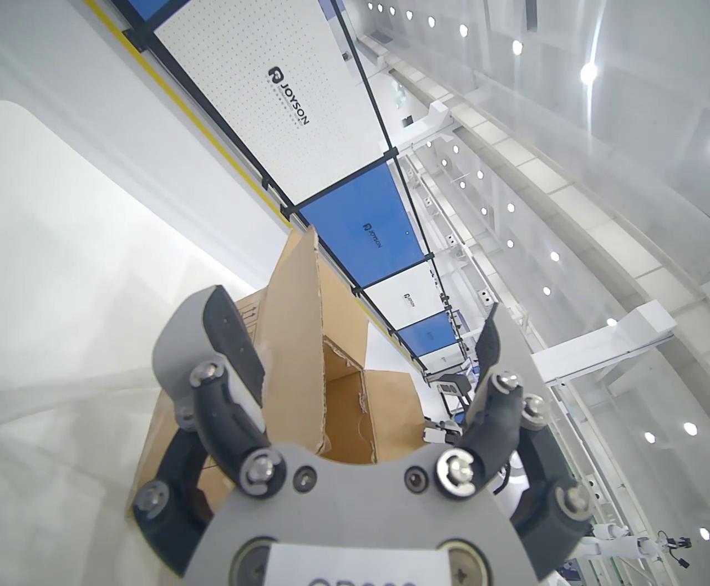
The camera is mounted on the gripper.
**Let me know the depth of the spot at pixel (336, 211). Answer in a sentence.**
Measured from the camera, the spot at pixel (336, 211) is 2.56 m away.

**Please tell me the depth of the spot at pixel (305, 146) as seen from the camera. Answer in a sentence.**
Measured from the camera, the spot at pixel (305, 146) is 2.07 m away.

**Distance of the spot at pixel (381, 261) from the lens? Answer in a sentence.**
The depth of the spot at pixel (381, 261) is 3.16 m.

